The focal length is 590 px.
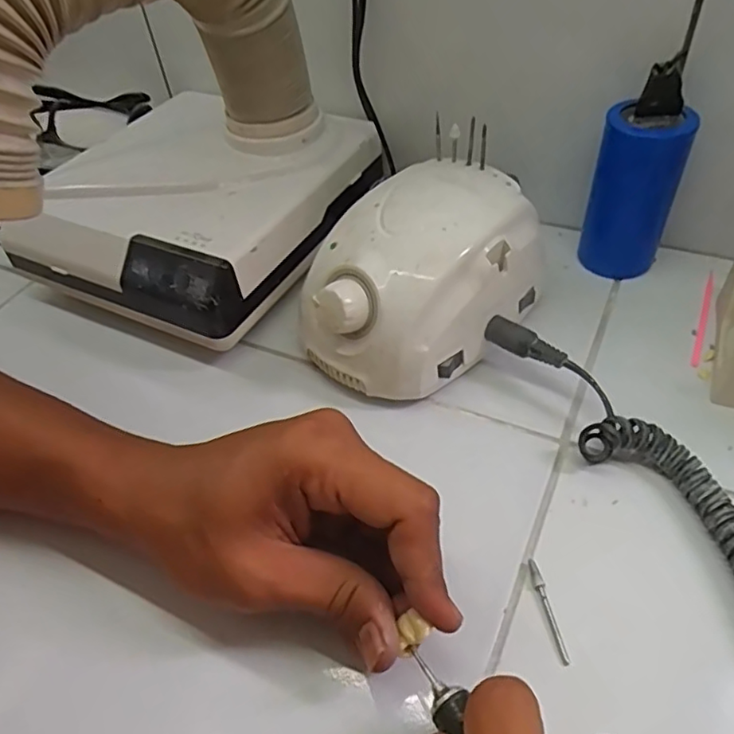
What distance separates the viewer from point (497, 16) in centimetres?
46.0

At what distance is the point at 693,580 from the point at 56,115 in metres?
0.550

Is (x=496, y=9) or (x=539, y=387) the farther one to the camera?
(x=496, y=9)

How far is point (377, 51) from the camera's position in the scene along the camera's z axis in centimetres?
42.1

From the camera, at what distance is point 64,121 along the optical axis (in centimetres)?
48.5

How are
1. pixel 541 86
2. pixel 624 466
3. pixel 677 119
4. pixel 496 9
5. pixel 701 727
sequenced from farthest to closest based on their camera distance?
pixel 541 86, pixel 496 9, pixel 677 119, pixel 624 466, pixel 701 727

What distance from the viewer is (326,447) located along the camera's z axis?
0.223 m

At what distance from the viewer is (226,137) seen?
39.4 cm

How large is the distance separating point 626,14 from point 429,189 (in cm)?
30.3

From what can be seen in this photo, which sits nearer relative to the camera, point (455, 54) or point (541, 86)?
point (455, 54)

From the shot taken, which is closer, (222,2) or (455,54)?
(222,2)

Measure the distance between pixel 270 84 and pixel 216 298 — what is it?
0.138 m

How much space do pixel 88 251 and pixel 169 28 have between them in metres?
0.353

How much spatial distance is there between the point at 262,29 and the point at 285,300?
0.159 m

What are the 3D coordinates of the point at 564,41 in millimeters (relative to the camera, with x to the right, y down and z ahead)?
(166, -273, 498)

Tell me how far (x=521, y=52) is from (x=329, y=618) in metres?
0.463

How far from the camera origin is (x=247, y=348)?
0.377 metres

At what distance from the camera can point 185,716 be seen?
245 millimetres

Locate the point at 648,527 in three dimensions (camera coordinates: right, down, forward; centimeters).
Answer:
(13.2, 7.5, 27.9)

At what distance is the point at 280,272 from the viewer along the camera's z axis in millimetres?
379

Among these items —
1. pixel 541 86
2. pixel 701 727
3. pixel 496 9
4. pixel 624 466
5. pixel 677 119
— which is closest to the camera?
pixel 701 727

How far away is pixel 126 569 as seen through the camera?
27.6 cm

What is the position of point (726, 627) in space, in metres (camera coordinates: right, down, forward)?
(0.149, 0.108, 0.246)
